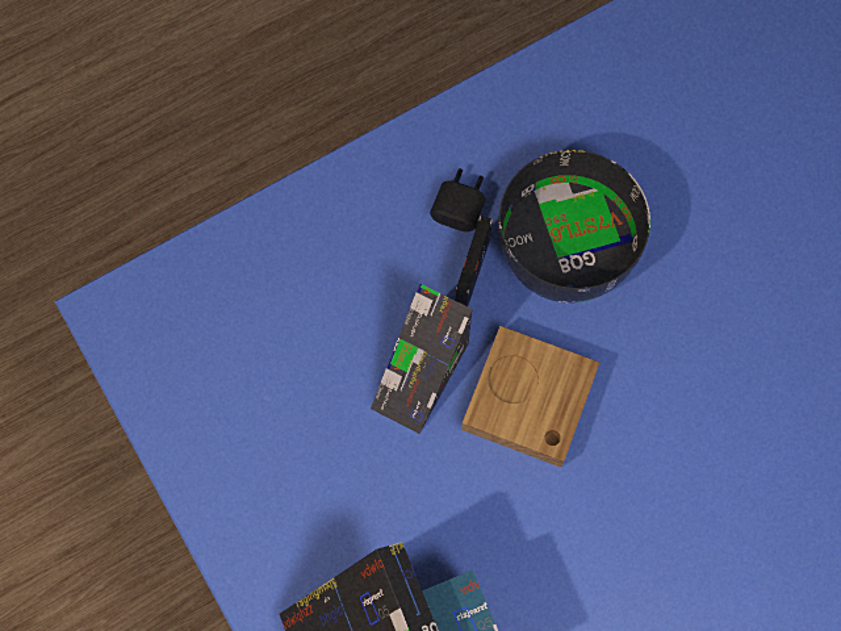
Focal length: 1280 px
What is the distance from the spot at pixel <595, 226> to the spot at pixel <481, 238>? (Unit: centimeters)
about 11.4 cm
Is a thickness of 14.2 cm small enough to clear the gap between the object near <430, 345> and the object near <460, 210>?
no
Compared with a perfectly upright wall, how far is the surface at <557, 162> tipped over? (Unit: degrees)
about 4°
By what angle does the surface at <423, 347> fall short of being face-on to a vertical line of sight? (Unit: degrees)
about 45°
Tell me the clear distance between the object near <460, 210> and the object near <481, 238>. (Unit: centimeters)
about 0.5 cm
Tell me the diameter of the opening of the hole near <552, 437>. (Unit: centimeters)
about 1.3 cm
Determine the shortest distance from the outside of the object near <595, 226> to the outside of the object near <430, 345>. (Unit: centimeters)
about 6.3 cm
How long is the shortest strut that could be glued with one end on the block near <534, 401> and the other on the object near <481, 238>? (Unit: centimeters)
about 3.3 cm
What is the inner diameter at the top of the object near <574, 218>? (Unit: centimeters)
about 12.1 cm
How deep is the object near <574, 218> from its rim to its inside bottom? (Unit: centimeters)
about 4.9 cm
